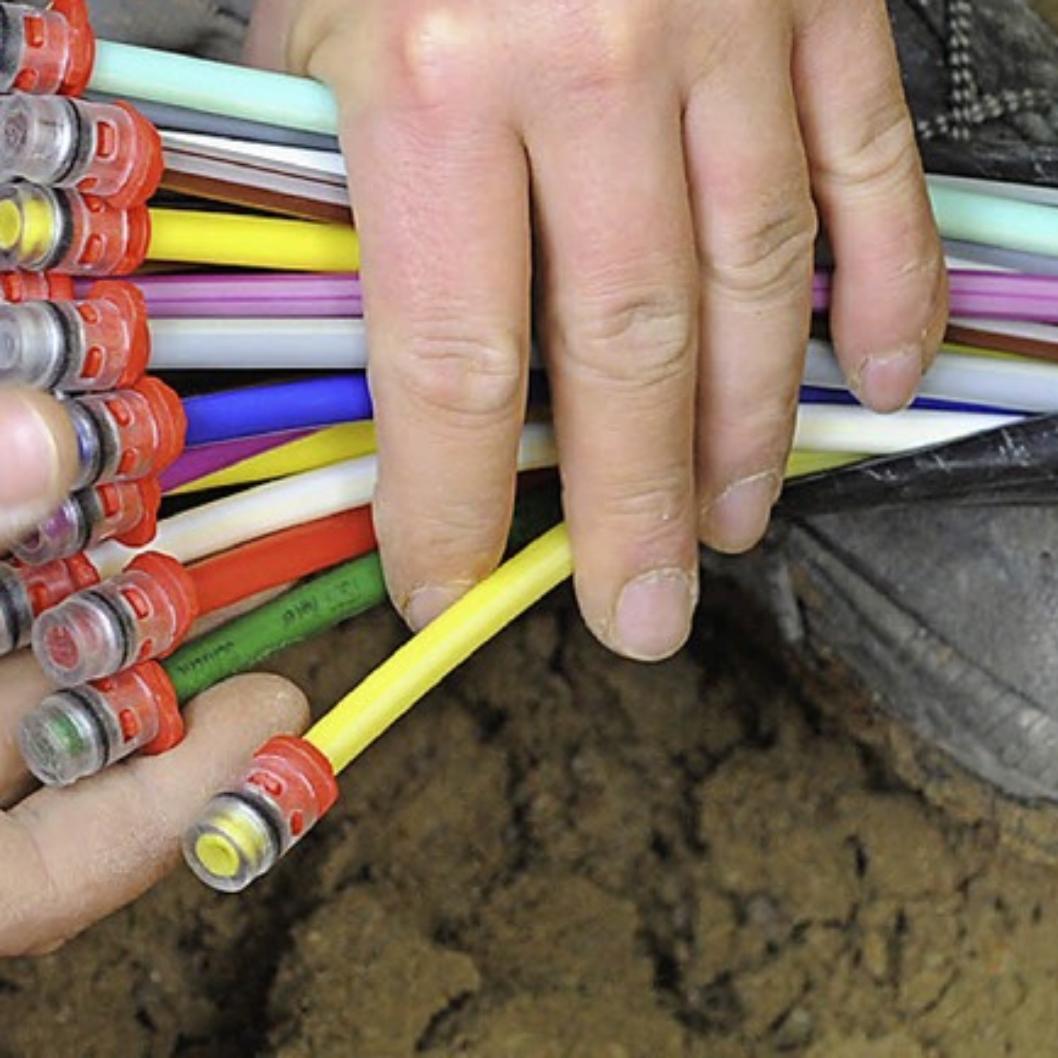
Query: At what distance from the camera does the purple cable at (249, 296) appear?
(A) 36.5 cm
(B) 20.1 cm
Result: A
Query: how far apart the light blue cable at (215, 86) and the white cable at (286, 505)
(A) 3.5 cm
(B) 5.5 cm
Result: B
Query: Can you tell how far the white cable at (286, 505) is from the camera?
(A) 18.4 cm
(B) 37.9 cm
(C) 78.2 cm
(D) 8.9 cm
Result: B
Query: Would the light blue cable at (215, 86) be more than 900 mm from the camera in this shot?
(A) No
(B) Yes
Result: A
